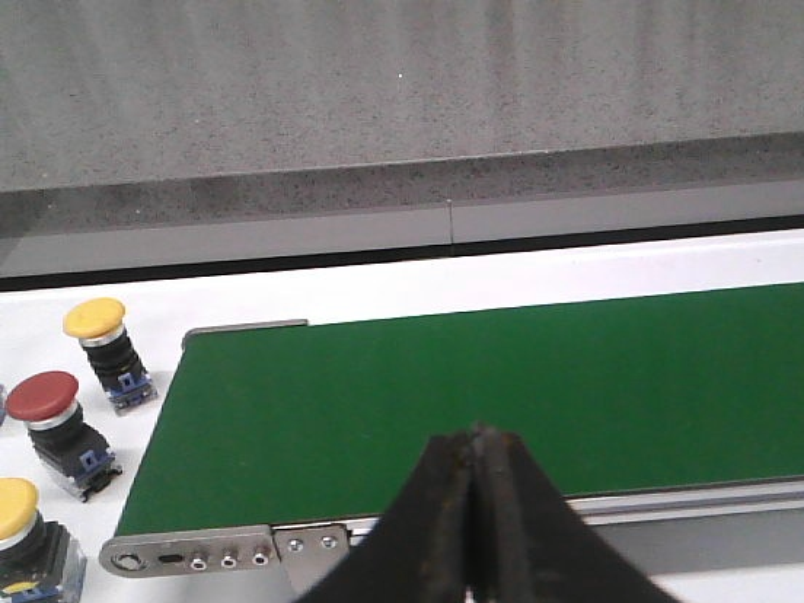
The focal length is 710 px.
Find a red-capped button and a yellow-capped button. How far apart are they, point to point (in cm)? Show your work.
Red-capped button: pixel (45, 396), depth ≈ 40.5 cm
Yellow-capped button: pixel (95, 319), depth ≈ 46.1 cm
Offset in the image plane ≈ 4.3 cm
Depth offset = 46.1 - 40.5 = 5.6 cm
Straight-line distance = √(offset in the image plane² + depth offset²) = √(4.3² + 5.6²) = 7.1 cm
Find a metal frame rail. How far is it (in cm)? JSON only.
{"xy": [219, 549], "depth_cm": 33.5}
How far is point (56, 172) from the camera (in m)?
0.581
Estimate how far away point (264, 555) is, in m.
0.338
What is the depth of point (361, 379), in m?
0.411
